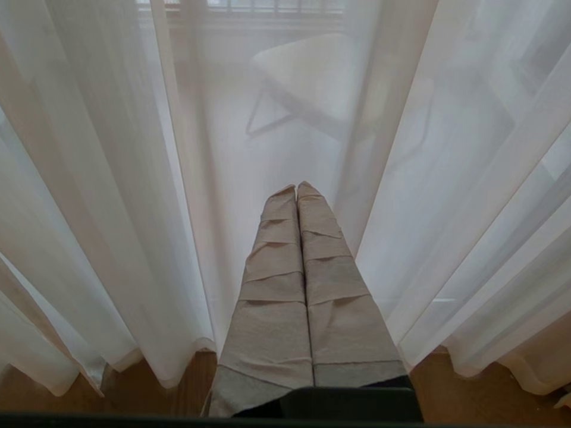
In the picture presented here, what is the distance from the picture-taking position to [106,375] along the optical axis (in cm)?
102.4

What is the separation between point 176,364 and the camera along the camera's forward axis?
1.003 m

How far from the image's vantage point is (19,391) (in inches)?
38.72

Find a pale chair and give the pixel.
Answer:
(310, 78)

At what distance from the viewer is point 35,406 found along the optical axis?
970mm

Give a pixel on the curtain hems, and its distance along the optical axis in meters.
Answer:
[169, 375], 0.985 meters

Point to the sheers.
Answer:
[60,179]

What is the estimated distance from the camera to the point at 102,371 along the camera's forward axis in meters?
1.028

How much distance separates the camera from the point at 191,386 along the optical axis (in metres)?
1.024

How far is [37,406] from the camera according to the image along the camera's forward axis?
97.1 cm

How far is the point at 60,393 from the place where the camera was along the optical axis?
0.979 metres
